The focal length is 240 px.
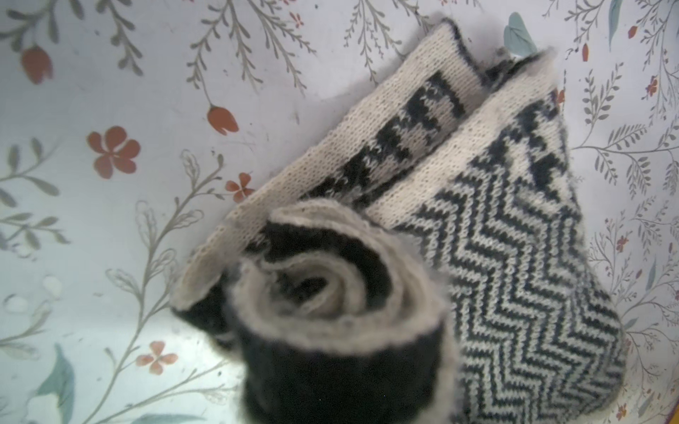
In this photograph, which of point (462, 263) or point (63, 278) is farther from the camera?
point (462, 263)

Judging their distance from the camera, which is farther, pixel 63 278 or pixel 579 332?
pixel 579 332

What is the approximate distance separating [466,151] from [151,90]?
0.125 metres

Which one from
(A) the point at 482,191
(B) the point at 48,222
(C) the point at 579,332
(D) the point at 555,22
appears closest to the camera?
(B) the point at 48,222

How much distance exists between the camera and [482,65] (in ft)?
0.402

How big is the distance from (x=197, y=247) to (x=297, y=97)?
70 mm

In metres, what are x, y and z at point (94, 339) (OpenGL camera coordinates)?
(-0.088, -0.046, -0.090)

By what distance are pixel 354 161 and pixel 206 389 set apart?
115mm

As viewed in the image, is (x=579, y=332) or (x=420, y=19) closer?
(x=420, y=19)

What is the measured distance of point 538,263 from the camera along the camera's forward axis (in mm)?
129

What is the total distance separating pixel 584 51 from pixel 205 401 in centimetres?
27.0

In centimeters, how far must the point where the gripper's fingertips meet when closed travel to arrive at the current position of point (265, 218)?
5.3

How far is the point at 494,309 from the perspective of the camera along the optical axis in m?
0.129

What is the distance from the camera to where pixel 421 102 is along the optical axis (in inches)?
4.44

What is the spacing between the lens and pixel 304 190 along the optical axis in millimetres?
102

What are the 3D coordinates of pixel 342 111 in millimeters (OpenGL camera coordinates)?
(8, 41, -105)

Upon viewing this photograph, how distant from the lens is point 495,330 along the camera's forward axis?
0.437ft

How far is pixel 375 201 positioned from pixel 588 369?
0.683 feet

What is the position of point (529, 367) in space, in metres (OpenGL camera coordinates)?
(0.128, -0.092, -0.148)

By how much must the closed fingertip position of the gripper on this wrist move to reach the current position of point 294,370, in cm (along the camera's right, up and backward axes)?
(-0.7, 1.4, 3.8)

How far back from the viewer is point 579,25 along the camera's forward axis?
0.451ft

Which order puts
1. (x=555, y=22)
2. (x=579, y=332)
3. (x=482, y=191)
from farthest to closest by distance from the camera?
(x=579, y=332)
(x=555, y=22)
(x=482, y=191)

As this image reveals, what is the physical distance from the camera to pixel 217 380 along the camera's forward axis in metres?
0.105

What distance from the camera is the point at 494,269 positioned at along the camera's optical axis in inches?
4.83

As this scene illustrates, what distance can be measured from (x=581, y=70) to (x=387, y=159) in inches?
5.56

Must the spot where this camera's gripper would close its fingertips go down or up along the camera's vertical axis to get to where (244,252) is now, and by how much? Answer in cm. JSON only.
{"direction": "up", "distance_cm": 3.4}

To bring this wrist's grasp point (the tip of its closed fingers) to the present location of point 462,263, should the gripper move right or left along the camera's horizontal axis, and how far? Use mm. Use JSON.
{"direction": "right", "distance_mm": 68}
